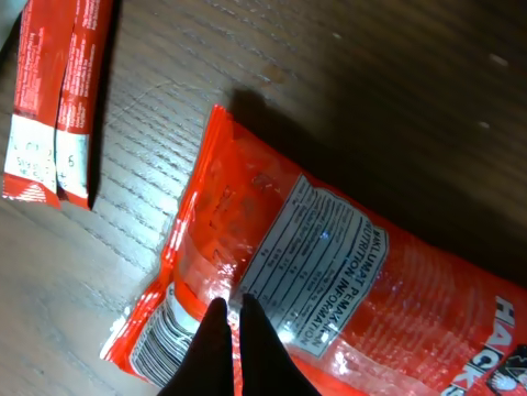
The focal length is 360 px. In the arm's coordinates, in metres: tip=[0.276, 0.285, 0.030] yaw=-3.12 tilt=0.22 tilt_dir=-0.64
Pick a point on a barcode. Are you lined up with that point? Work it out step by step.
Barcode: at (161, 345)
Going straight down, the gripper lands at: (245, 257)
Offset right in the picture ≈ -0.024 m
Offset up in the picture ≈ -0.022 m
Picture right, in the arm's axes = (cos(yaw), sin(yaw)) = (cos(-3.12), sin(-3.12)) = (-1.000, -0.022)
Picture up, in the arm's axes = (-sin(yaw), cos(yaw)) = (0.022, -1.000)
Move = offset right · picture right + offset up · picture up = -0.024 · (-1.000, -0.022) + (-0.022) · (0.022, -1.000) = (0.024, 0.023) m
New position = tip + move = (0.276, 0.285) + (0.024, 0.023) = (0.300, 0.308) m
Length of the move = √(0.024² + 0.023²) = 0.033 m
Lined up (within 0.02 m)? 0.033 ≥ 0.02, so no
